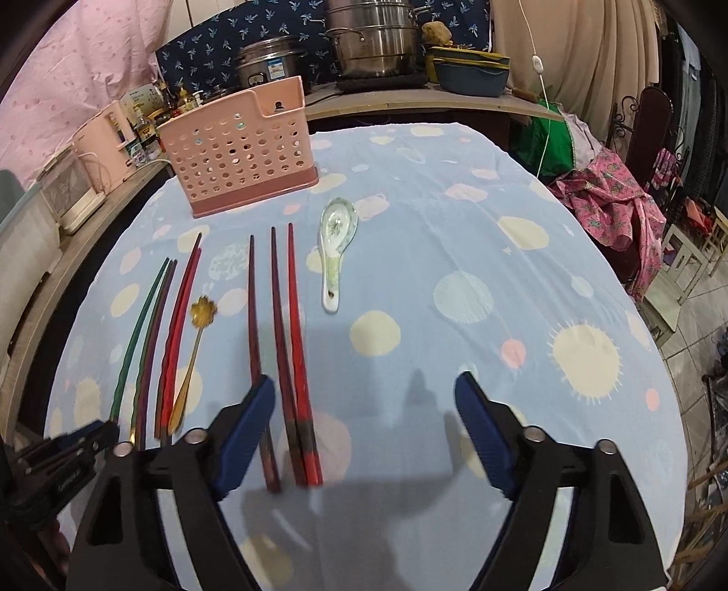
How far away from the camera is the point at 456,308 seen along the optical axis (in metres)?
0.193

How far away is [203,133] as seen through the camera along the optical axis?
241 mm

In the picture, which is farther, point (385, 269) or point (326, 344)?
point (385, 269)

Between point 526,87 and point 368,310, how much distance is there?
1197 mm

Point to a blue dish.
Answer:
(473,73)

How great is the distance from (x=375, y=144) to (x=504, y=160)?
7.98 inches

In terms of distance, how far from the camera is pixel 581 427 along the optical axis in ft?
0.417

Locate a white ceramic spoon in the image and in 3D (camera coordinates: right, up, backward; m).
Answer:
(334, 245), at (-0.028, 0.053, -0.246)

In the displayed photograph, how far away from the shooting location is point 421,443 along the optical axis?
0.141 m

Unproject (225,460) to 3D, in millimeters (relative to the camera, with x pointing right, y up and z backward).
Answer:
(-39, -43, -63)

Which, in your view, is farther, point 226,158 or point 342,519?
point 226,158

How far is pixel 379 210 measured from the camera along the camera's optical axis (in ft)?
0.896

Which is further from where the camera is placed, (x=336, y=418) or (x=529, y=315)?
(x=529, y=315)

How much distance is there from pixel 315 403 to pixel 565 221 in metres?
0.309

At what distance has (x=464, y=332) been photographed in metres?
0.180

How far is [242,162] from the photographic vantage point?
284 millimetres

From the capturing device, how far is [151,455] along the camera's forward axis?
58 mm

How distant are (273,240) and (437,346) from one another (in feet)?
0.605

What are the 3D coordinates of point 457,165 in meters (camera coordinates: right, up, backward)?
(0.124, 0.189, -0.332)
